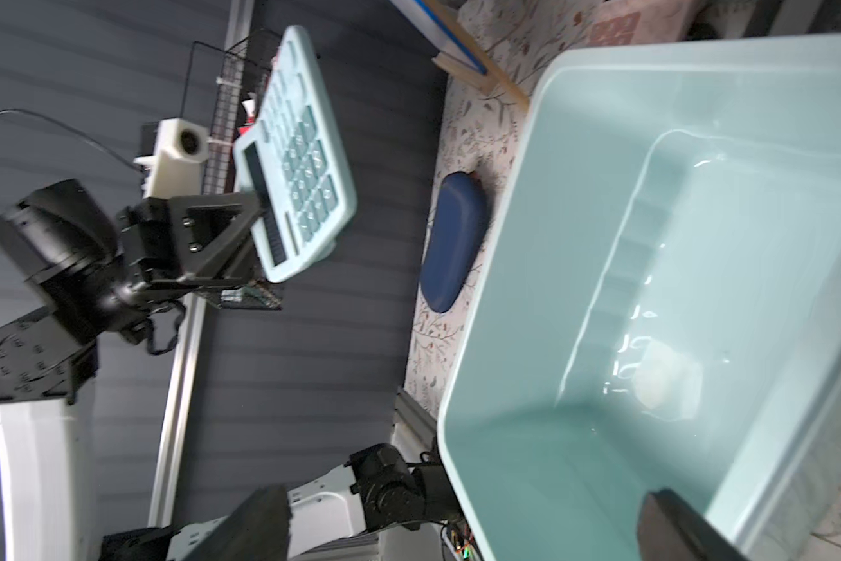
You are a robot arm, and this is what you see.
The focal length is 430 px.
**Determine how far the end effector tips are from the storage box at (706, 260). [mm] Answer in JSON.**
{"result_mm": 285}

**Is the light blue calculator at (296, 167) within a radius of 170 millimetres around the gripper fingertips? Answer in JSON.**
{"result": false}

